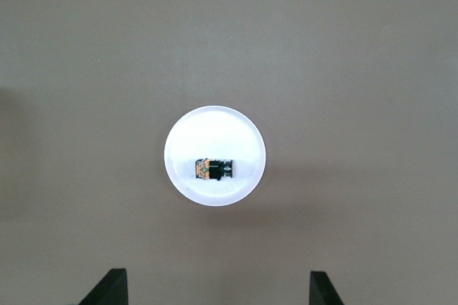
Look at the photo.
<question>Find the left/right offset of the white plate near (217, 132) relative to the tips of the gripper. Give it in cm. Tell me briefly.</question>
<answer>3.0 cm to the left.</answer>
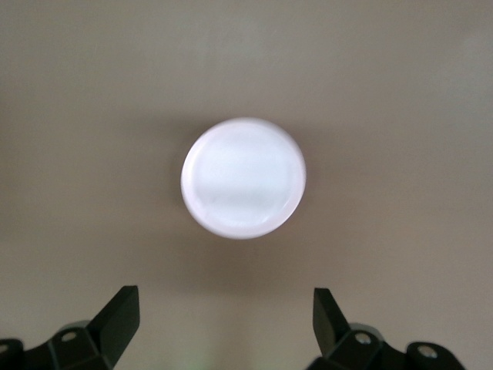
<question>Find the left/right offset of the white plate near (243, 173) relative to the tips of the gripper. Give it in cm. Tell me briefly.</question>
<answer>0.7 cm to the right.</answer>
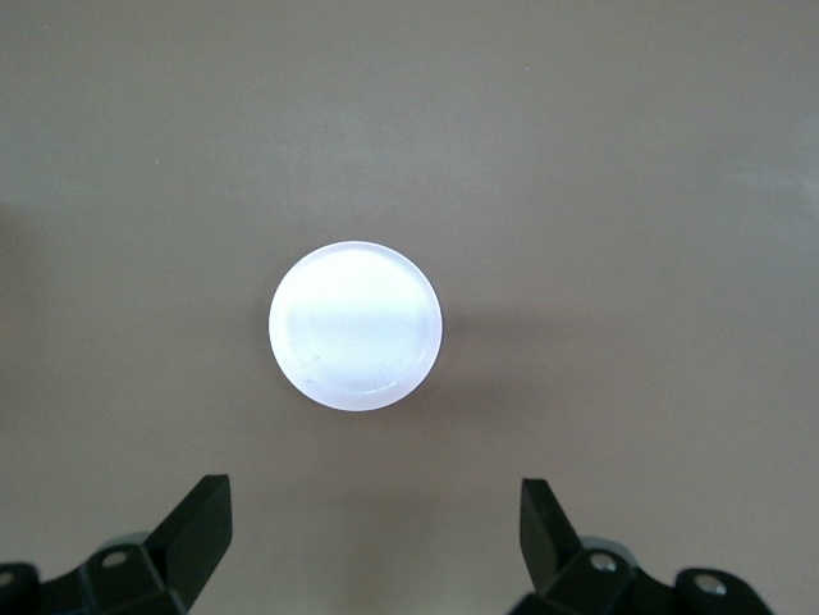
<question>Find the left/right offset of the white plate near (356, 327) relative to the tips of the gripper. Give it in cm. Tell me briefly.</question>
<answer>4.8 cm to the left.</answer>
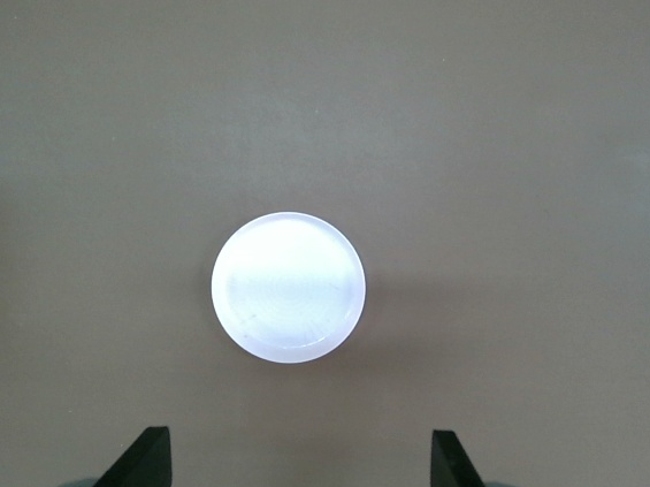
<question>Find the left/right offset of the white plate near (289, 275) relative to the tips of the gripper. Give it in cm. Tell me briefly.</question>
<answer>4.1 cm to the left.</answer>
